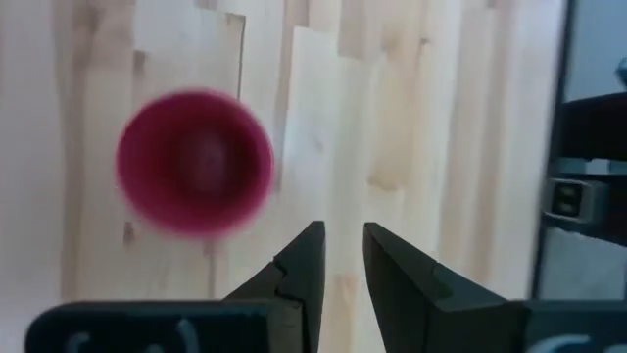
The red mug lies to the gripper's left.
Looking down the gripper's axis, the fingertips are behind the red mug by seven inches.
